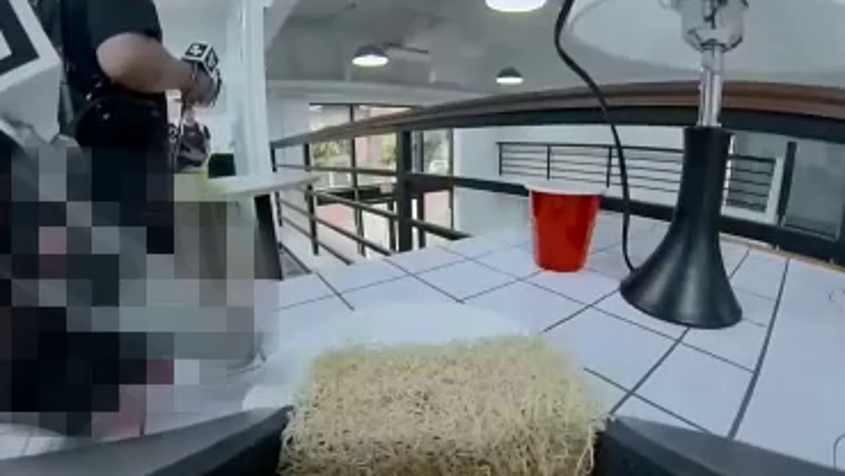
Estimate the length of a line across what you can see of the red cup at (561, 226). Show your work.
Real size ≈ 5.2 cm
Opposite edges: (534, 226), (594, 226)
Size in pixels = 594 − 534 = 60 px
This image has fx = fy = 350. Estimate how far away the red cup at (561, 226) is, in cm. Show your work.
Depth = focal length × real size / size in pixels = 350 × 5.2 / 60 = 30.3 cm
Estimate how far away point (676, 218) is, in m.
0.23
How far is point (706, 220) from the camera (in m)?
0.21
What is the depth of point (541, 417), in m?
0.07
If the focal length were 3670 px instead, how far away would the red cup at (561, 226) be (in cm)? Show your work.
Depth = focal length × real size / size in pixels = 3670 × 5.2 / 60 = 318.1 cm
